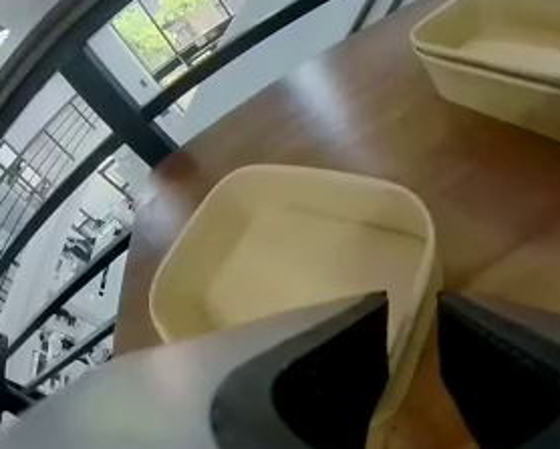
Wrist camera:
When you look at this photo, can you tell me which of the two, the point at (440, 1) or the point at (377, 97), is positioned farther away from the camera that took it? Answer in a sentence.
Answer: It would be the point at (440, 1).
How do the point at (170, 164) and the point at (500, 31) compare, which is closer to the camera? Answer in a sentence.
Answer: I'd say the point at (500, 31).
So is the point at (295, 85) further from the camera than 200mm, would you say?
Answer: Yes.
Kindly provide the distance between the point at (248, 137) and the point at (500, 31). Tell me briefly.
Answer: About 288mm, straight-line.
